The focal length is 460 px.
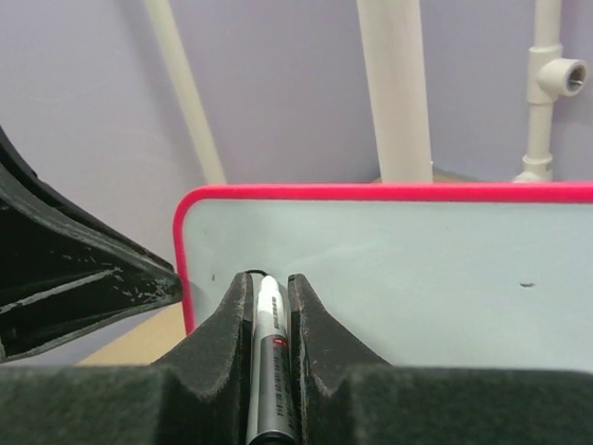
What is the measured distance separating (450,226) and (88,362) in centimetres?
53.0

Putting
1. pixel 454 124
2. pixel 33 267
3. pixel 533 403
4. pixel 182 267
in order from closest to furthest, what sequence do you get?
1. pixel 533 403
2. pixel 33 267
3. pixel 182 267
4. pixel 454 124

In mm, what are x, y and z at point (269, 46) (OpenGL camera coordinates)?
(-37, 235, -618)

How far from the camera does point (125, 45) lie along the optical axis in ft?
1.694

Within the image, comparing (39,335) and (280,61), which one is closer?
(39,335)

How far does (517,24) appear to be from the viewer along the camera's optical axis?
565mm

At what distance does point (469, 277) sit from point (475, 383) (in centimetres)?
13.6

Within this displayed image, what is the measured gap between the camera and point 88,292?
0.191m

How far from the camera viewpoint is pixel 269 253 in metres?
0.199

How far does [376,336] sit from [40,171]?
462mm

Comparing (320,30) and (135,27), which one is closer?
(135,27)

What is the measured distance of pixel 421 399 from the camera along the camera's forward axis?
33 millimetres

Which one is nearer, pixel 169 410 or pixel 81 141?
pixel 169 410

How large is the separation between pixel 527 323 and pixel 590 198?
4.5 centimetres

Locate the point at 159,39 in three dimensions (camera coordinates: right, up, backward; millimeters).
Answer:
(-154, 205, -513)

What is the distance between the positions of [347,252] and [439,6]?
0.577 meters

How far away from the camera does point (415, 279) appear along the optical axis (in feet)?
0.559

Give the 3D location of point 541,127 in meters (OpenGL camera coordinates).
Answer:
(0.301, 0.116, -0.578)

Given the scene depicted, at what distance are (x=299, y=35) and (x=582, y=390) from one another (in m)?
0.663

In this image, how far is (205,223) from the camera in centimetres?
21.4

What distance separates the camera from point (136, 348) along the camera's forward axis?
553mm

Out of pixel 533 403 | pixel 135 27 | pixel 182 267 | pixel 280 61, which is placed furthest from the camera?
pixel 280 61

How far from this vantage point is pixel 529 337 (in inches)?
6.12
